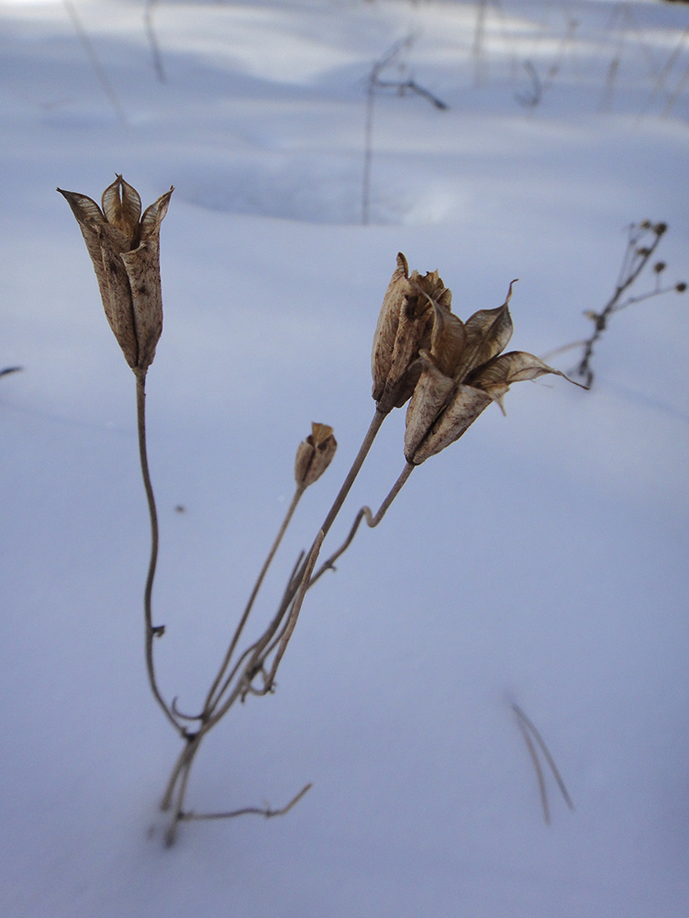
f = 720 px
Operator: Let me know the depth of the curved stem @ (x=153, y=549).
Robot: 10.0 cm
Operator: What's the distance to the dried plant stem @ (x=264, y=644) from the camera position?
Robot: 10.5 cm
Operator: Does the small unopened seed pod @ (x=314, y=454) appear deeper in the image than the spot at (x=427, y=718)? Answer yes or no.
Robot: no
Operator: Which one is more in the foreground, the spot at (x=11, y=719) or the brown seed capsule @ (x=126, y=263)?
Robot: the brown seed capsule @ (x=126, y=263)
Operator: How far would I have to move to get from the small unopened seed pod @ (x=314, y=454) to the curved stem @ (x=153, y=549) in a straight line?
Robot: 2.6 cm
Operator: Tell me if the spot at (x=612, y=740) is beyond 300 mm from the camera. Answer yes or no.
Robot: no
